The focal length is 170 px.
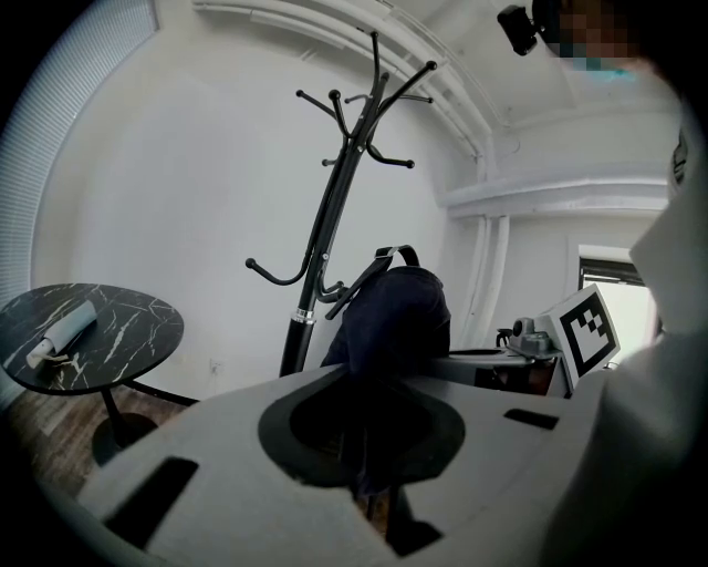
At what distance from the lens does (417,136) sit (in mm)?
1184

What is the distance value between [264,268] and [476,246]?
163.3 cm

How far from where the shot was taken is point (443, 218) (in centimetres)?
143.1

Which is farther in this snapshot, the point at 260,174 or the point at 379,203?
the point at 379,203

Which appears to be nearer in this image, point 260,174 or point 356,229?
point 260,174

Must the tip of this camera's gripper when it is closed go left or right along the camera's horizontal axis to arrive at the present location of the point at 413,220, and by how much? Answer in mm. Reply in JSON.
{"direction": "right", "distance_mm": 465}

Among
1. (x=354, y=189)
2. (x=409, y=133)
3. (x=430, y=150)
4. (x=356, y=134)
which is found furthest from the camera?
(x=430, y=150)

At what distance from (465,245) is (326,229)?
5.428 feet

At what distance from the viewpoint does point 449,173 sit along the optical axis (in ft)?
4.69

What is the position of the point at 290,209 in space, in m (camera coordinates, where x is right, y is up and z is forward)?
(-0.351, 0.403, 0.849)

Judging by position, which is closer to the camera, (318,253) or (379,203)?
(318,253)

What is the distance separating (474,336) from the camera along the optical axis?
3.750 ft

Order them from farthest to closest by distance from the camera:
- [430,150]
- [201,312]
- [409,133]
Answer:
[430,150] → [409,133] → [201,312]

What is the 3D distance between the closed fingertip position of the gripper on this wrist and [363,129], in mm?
436

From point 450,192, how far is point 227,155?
1.74 m

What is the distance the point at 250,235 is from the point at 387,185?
974mm

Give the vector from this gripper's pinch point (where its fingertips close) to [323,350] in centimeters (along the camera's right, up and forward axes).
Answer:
(-20.6, -39.0, 92.3)

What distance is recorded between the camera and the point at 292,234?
2.863 feet

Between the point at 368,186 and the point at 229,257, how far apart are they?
958 millimetres

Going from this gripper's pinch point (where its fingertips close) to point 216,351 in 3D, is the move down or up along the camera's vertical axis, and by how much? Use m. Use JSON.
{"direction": "down", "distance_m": 0.336}

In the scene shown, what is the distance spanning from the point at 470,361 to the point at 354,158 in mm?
388

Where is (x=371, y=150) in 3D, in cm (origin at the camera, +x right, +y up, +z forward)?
(3.9, 30.2, 32.1)

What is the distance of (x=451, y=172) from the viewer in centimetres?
144.5

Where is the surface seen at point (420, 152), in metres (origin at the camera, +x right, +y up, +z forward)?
(0.603, 1.176, 1.221)

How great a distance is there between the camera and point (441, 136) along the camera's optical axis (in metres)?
1.33

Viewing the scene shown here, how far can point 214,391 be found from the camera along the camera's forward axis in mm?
735

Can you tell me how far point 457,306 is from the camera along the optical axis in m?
1.35
